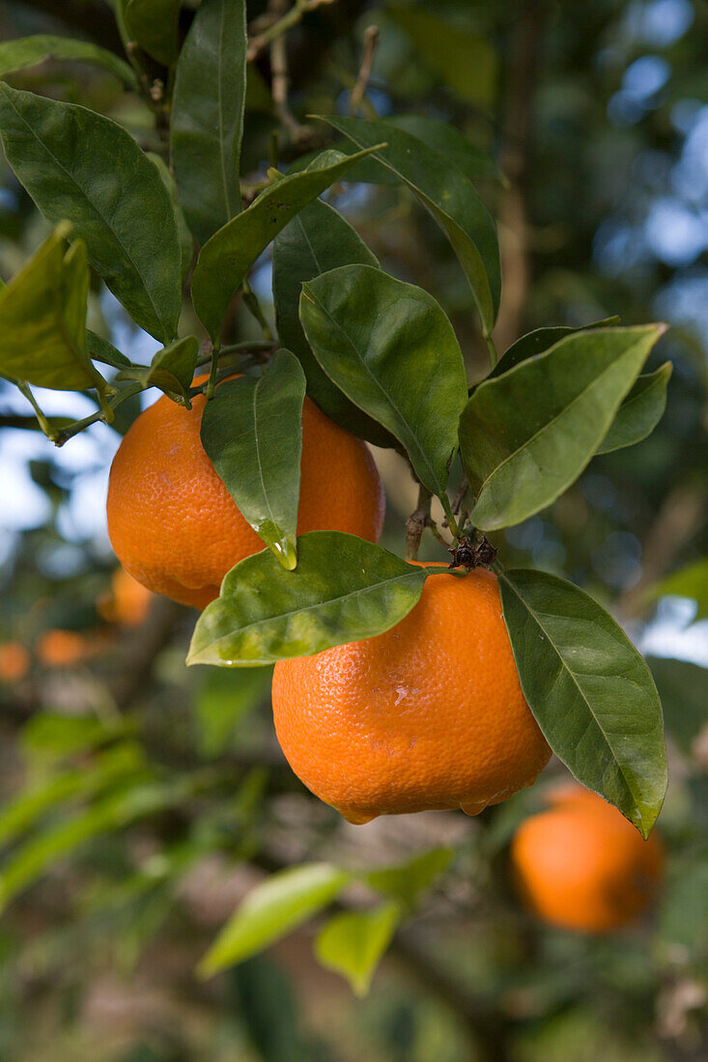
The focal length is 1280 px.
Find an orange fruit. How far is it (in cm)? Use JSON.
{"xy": [413, 710], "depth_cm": 34.6}
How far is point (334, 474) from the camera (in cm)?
37.3
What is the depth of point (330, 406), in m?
0.38
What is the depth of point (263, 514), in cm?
32.9
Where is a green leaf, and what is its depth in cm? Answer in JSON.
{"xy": [588, 690], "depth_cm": 33.9}
